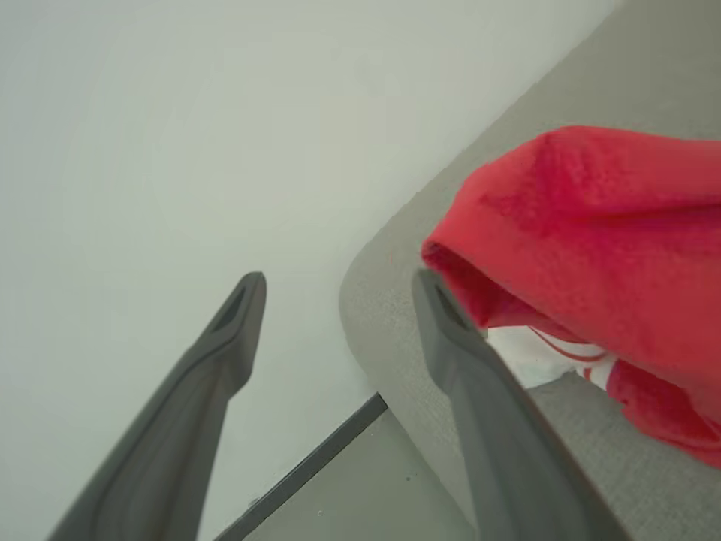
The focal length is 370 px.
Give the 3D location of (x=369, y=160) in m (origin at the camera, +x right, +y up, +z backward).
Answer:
(0.012, 0.147, -0.499)

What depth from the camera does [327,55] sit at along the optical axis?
415 mm

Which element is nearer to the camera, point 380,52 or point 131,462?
point 131,462

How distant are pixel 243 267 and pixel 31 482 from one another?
0.420 meters

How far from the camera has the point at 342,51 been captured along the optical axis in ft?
1.382

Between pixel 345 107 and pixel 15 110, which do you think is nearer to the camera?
pixel 15 110

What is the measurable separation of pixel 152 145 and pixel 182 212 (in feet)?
0.256

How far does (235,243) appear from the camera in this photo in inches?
17.90

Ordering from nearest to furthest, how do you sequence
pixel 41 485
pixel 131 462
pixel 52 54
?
pixel 131 462, pixel 52 54, pixel 41 485

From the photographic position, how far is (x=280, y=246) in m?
0.488

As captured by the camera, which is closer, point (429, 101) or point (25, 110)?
point (25, 110)

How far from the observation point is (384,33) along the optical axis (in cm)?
43.7

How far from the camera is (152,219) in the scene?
39.2 centimetres

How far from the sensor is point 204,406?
0.067 meters

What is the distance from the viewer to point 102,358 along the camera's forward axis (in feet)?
1.410

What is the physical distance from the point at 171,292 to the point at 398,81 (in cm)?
38.9

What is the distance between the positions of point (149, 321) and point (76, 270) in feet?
0.341

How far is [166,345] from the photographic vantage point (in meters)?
0.465

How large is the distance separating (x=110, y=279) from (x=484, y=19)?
57.3 centimetres

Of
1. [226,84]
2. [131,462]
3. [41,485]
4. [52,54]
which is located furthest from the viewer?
[41,485]

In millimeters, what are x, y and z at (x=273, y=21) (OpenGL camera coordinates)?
(-89, 259, -373)

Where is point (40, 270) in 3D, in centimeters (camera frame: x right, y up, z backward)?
(-34.0, -0.1, -35.5)

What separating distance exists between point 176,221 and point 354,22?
303 mm
